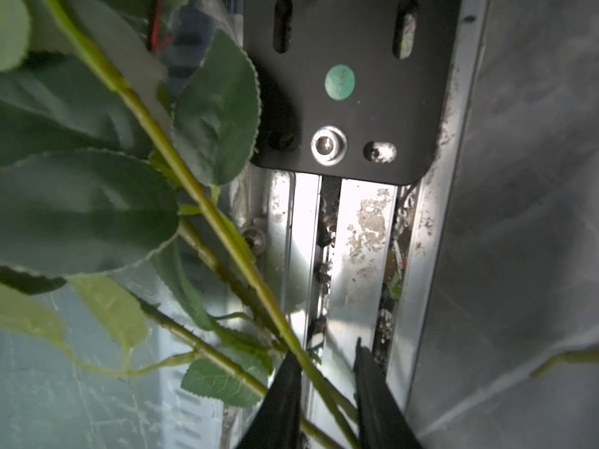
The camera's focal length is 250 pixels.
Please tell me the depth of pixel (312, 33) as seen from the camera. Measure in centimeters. about 7.8 centimeters
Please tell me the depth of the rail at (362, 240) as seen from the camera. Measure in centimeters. about 9.7 centimeters
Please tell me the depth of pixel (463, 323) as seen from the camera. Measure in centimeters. about 9.2 centimeters
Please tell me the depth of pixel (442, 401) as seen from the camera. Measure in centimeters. about 10.2 centimeters
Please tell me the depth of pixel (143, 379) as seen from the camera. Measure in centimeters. about 14.8 centimeters
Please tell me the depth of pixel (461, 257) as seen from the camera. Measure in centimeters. about 8.7 centimeters
